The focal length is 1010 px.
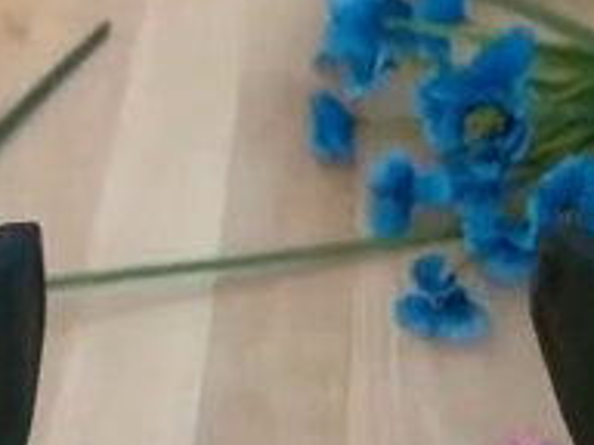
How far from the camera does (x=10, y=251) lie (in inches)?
3.71

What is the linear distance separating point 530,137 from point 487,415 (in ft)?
0.325

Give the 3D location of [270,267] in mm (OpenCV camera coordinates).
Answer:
(-10, 15, 357)

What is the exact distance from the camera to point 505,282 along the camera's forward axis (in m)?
0.358

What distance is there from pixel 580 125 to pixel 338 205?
0.093 m

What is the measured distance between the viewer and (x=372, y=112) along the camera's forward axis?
39.6 cm

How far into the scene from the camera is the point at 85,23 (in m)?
0.418

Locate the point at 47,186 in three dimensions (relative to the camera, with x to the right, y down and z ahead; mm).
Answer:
(-94, -14, 372)

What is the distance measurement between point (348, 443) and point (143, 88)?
0.163m

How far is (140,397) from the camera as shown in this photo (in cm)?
32.9

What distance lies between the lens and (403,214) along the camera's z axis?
367 mm

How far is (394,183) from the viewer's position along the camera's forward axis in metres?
0.368

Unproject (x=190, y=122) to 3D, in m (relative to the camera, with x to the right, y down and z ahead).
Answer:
(-0.042, -0.040, 0.391)

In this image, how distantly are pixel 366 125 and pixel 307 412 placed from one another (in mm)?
119

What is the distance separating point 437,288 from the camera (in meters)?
0.349

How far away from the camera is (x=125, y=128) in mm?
388
